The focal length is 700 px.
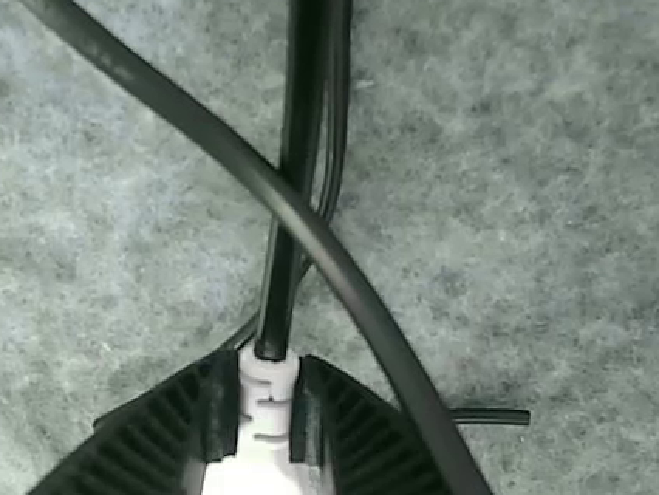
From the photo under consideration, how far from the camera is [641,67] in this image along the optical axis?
133 millimetres

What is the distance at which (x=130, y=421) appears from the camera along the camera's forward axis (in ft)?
0.345

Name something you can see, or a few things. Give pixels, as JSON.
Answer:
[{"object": "white two-prong plug", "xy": [256, 489]}]

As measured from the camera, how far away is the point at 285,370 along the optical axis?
4.98 inches

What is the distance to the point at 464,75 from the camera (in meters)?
0.135

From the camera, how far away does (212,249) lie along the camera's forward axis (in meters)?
0.148

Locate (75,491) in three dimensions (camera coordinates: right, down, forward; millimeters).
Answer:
(-34, 32, 91)

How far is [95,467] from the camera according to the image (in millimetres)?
96

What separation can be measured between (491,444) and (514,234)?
49 millimetres

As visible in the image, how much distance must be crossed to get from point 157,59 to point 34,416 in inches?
3.45

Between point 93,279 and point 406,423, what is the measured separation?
0.261 feet

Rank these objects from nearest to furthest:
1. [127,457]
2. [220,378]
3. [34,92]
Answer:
[127,457] → [220,378] → [34,92]

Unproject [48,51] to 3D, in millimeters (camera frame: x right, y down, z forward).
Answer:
(-55, -39, 138)

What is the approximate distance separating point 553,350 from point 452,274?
0.028 metres

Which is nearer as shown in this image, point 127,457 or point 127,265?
point 127,457

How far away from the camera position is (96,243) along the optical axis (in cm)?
14.9

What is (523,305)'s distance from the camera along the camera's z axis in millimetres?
147

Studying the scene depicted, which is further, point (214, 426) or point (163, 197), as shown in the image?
point (163, 197)
